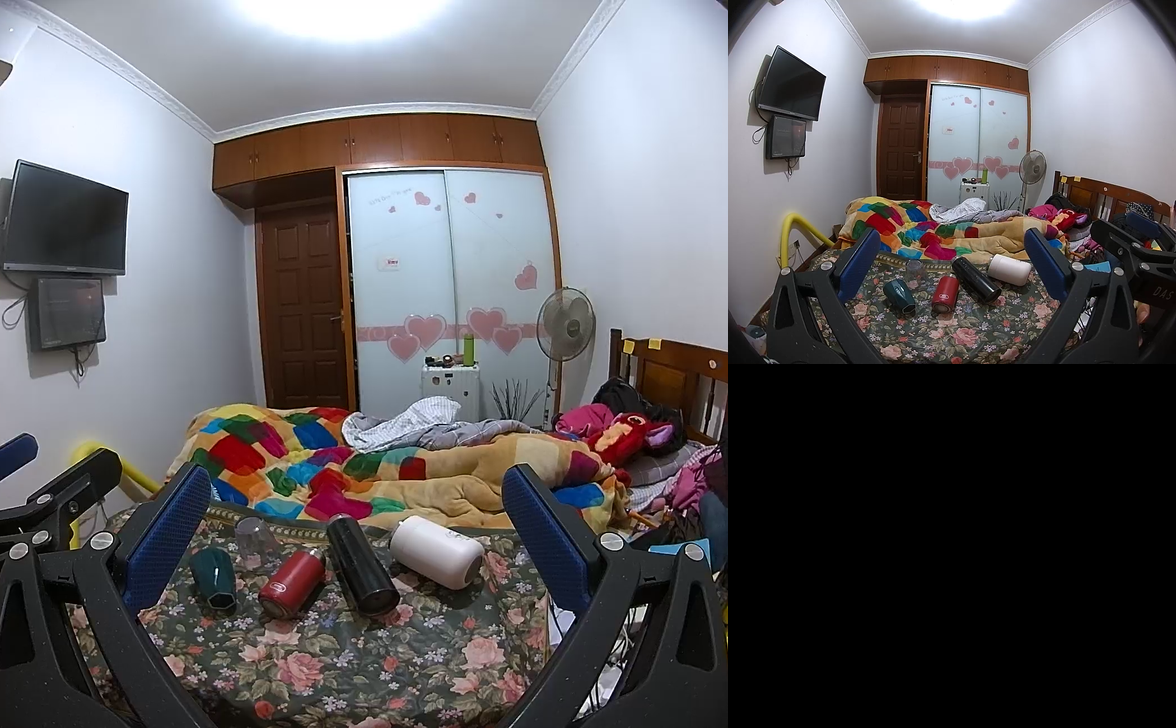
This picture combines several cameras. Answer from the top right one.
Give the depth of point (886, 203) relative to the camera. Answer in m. 1.10 m
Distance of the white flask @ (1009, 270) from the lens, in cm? 46 cm
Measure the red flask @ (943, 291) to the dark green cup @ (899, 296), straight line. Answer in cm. 12 cm
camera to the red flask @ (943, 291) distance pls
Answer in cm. 38 cm
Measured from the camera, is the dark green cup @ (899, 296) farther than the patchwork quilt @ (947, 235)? nope
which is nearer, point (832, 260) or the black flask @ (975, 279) the black flask @ (975, 279)
